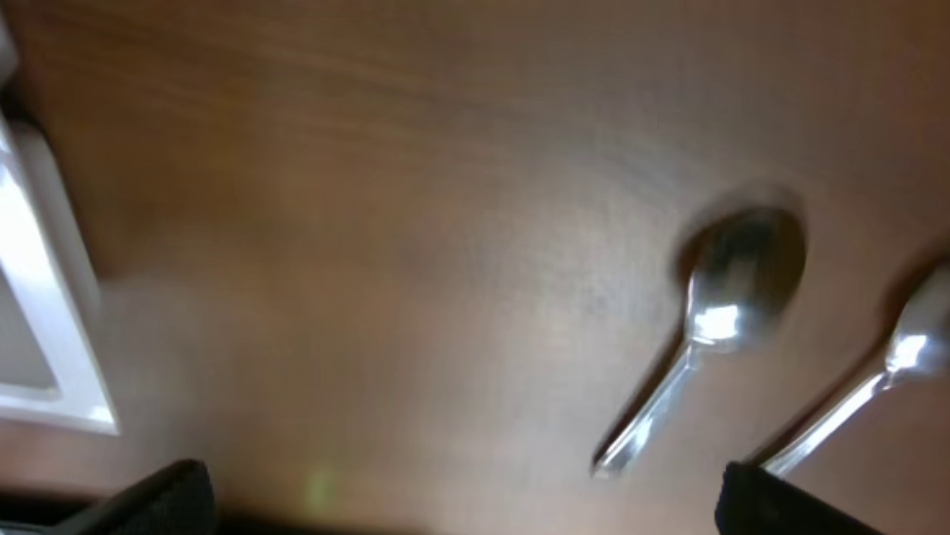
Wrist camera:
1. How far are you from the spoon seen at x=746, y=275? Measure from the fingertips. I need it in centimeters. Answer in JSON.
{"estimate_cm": 16.5}
